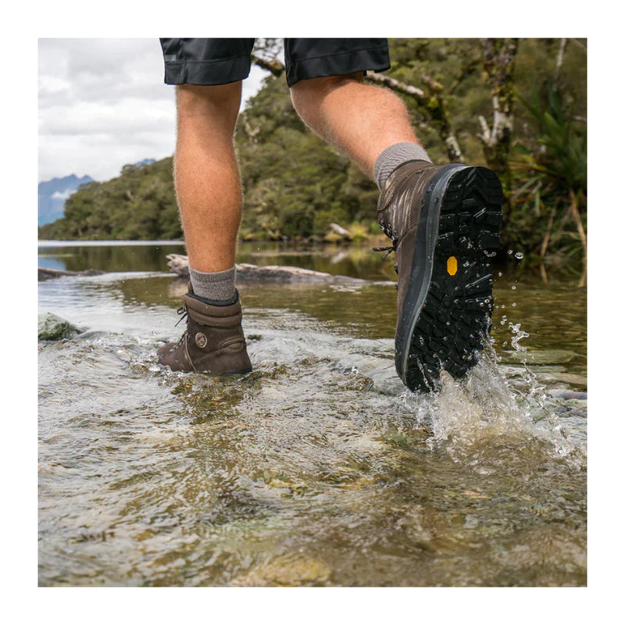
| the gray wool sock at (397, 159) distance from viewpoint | 1.4 metres. |
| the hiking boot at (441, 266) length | 0.3 metres. |
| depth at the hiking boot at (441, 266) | 1.3 metres. |
